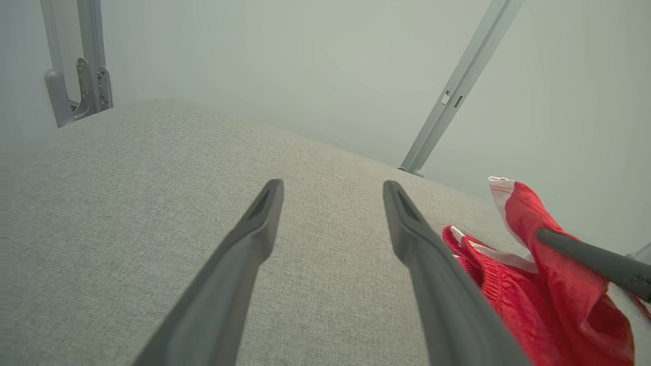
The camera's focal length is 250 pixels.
point (135, 305) distance from lens (cm) = 17
depth reading for point (152, 169) (cm) = 27
nearer item, point (211, 271) vs point (531, 35) = point (211, 271)
point (194, 262) camera range (cm) = 20
greater camera distance (point (230, 26), point (164, 183)) = point (230, 26)
Distance (point (152, 169), point (164, 183)) (cm) = 3
